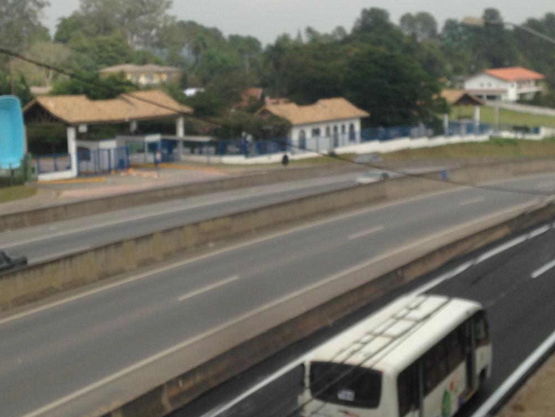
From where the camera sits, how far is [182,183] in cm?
4948

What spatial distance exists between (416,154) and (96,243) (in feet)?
165

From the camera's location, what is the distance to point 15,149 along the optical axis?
166 feet

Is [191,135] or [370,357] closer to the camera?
[370,357]

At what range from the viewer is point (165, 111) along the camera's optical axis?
68.0m

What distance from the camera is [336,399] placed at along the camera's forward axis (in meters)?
13.3

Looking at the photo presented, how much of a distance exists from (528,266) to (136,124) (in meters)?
45.1

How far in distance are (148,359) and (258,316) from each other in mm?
4071

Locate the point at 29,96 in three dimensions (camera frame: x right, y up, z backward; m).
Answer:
(-20.65, 9.31, -72.12)

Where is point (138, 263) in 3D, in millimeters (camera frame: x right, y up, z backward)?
(-4485, -1780, -28271)

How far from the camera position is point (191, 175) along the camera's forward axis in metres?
57.6

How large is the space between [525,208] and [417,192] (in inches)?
275

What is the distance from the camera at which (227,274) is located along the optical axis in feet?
90.1

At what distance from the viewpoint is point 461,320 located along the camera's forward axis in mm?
15714

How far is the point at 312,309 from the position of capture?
835 inches

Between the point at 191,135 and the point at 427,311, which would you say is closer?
the point at 427,311

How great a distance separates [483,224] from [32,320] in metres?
20.9

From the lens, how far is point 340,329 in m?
21.4

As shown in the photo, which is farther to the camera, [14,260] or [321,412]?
[14,260]

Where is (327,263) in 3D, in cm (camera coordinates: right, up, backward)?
(169, -183, -2907)

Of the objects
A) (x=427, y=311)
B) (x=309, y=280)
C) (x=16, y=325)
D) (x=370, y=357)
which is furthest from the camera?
(x=309, y=280)

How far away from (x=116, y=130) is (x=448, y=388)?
5428 centimetres

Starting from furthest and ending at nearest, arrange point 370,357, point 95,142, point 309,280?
point 95,142 > point 309,280 > point 370,357
